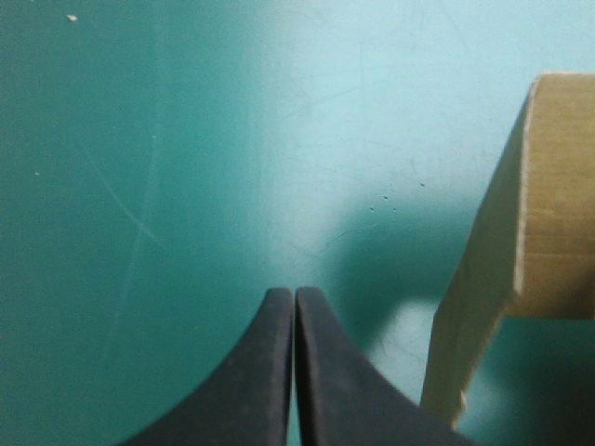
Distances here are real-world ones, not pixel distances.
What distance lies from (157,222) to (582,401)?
1.085ft

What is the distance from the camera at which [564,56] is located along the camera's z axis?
1.207 feet

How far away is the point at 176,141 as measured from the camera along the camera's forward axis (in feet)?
1.120

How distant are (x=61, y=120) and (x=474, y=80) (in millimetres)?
313

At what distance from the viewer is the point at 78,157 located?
33.6 cm

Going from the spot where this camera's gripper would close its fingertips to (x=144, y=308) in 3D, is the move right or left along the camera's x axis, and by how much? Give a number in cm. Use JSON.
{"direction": "left", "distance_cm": 10.6}

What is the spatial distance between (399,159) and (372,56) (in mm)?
84

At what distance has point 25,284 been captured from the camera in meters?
0.320

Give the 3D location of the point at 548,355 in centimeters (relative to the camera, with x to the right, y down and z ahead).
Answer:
(18.3, 11.2, 33.5)

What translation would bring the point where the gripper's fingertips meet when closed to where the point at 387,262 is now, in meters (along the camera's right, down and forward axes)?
(0.066, 0.014, 0.217)

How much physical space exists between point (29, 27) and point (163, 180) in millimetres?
155

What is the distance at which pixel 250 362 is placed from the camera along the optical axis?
0.267ft

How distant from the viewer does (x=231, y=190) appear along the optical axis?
338mm

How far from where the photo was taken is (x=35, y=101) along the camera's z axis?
34.0 centimetres

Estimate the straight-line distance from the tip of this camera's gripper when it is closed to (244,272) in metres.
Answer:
0.214

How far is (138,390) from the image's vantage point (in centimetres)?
31.4

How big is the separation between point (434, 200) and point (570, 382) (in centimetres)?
16.1

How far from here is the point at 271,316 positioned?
9.9 cm

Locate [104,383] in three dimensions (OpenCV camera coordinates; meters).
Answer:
(-0.128, 0.124, 0.314)

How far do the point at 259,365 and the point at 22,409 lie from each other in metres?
0.307

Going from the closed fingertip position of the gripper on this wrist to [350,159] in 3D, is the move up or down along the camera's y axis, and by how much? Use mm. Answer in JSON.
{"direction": "up", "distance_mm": 63}

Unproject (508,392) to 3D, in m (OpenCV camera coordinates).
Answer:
(0.151, 0.137, 0.329)
